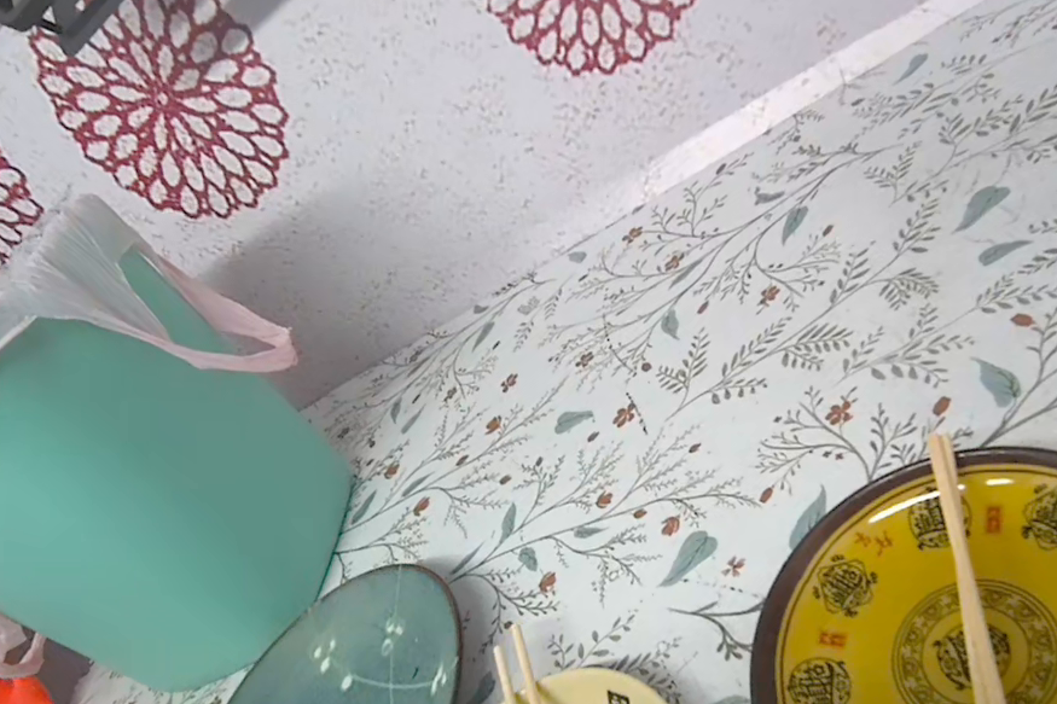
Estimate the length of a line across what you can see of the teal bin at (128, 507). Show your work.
Real size ≈ 20.2 cm
Edges: (65, 645), (204, 368)
Size in pixels = √((204 - 65)² + (645 - 368)²) = 310 px
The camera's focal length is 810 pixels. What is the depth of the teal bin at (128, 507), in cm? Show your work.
Distance from the camera = focal length · real size / size in pixels = 810 · 20.2 / 310 = 52.8 cm
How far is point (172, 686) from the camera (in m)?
0.605
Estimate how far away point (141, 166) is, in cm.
73.2
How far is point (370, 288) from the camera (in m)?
0.793
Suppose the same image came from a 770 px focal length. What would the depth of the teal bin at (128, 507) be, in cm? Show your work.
Distance from the camera = focal length · real size / size in pixels = 770 · 20.2 / 310 = 50.2 cm
